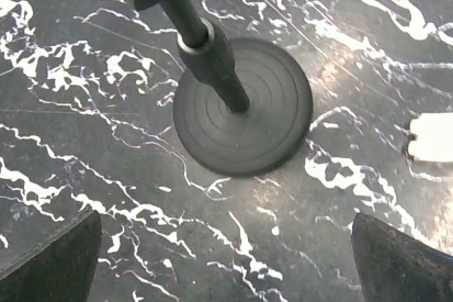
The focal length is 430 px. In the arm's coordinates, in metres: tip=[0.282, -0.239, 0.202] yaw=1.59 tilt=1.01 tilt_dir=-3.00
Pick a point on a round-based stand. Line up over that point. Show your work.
Round-based stand: pixel (252, 142)
Spot straight below the gripper: (274, 225)
Gap right in the image ≈ -0.015 m
Gap up in the image ≈ 0.062 m
Image right, in the arm's axes = (cos(yaw), sin(yaw)) = (cos(1.59), sin(1.59)) = (-0.019, 1.000)
Image up, in the arm's axes = (-sin(yaw), cos(yaw)) = (-1.000, -0.019)
Move = gap right × image right + gap up × image up = -0.015 × (-0.019, 1.000) + 0.062 × (-1.000, -0.019) = (-0.062, -0.016) m
Goal = tip + move = (0.282, -0.239) + (-0.062, -0.016) = (0.220, -0.255) m
Distance to move = √((-0.062)² + (-0.016)²) = 0.064 m
Already lined up (within 0.02 m)? 0.064 ≥ 0.02, so no
